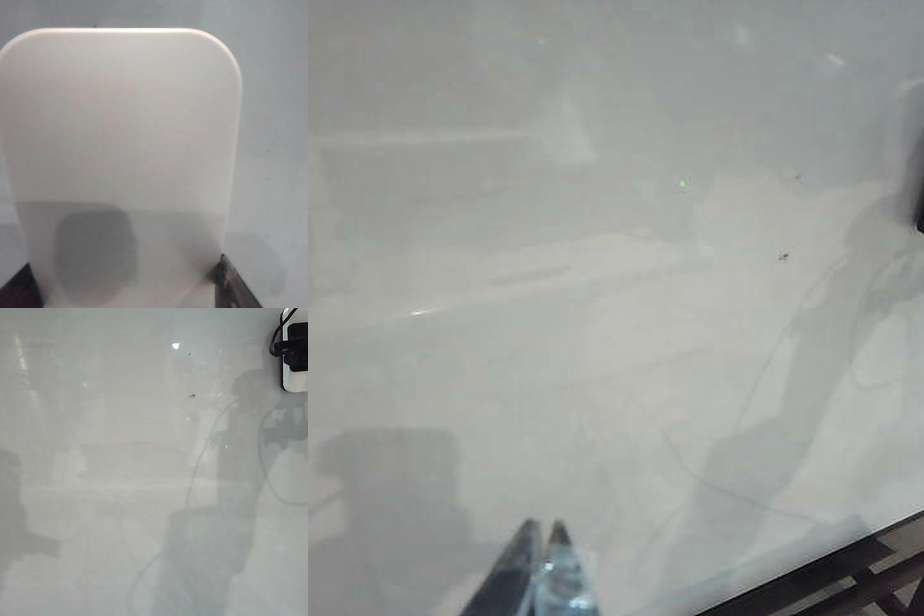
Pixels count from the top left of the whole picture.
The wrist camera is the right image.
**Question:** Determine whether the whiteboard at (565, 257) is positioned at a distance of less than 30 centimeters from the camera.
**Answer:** No.

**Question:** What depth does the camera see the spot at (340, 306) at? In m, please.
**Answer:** Depth: 0.330 meters.

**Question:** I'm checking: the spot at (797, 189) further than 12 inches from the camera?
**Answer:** Yes.

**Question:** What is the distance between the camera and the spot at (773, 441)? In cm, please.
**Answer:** Somewhere near 57.8 centimeters.

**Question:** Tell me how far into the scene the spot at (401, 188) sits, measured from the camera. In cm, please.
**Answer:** About 31.9 centimeters from the camera.

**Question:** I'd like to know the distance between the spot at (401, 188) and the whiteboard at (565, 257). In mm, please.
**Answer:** Estimated: 111 millimeters.

